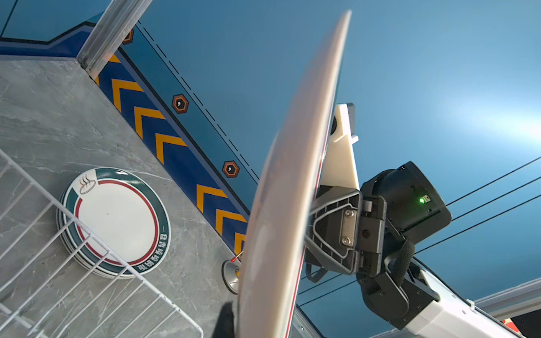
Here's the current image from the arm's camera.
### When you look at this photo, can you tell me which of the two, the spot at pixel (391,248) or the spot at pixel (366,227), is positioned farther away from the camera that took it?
The spot at pixel (391,248)

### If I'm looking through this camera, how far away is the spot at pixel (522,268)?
25.1 in

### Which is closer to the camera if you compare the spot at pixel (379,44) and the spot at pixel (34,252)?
The spot at pixel (34,252)

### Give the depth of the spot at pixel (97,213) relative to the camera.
14.8 in

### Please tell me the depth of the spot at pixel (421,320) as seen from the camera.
12.1 in

